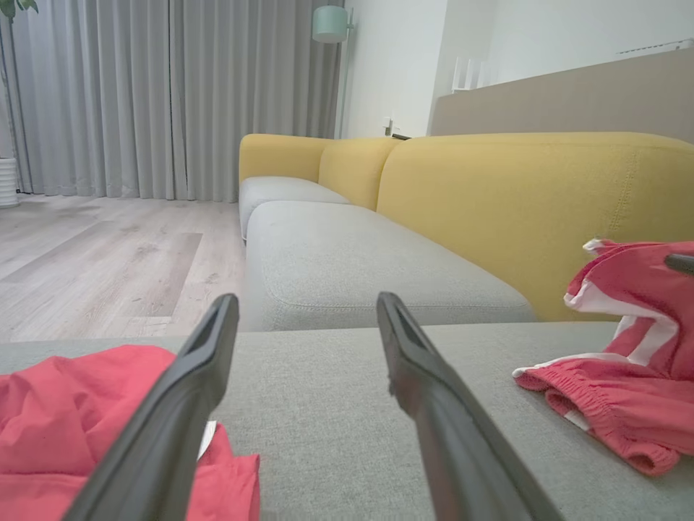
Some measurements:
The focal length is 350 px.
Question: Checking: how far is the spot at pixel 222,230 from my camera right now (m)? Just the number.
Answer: 2.33

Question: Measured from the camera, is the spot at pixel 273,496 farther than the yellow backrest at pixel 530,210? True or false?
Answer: False.

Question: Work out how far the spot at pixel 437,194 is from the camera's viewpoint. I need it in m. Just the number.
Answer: 1.23

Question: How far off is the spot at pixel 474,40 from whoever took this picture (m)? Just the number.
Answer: 1.82

